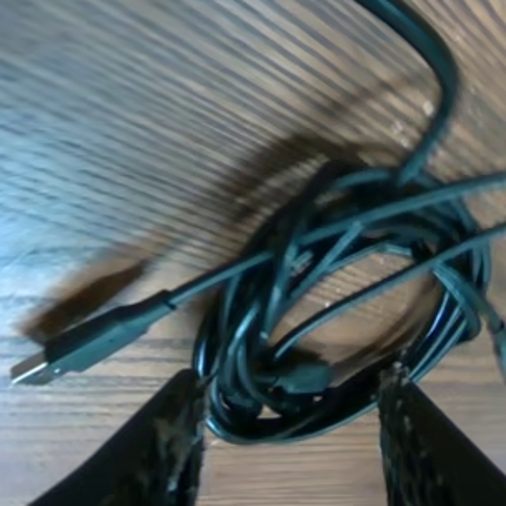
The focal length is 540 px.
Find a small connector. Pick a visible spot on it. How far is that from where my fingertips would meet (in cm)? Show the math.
Where the fingertips would meet: pixel (295, 400), depth ≈ 9.5 cm
Small connector: pixel (79, 348), depth ≈ 15.5 cm
Forward = object depth - fingertip depth = 15.5 - 9.5 = 6.0 cm
Right of the fingertips ≈ -6.3 cm
Down from the fingertips ≈ 0.6 cm
Straight-line distance = √(forward² + right² + down²) = √(6.0² + (-6.3)² + 0.6²) = 8.7 cm
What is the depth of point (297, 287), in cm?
16.0
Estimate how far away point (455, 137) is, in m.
0.171
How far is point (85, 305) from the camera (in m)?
0.159
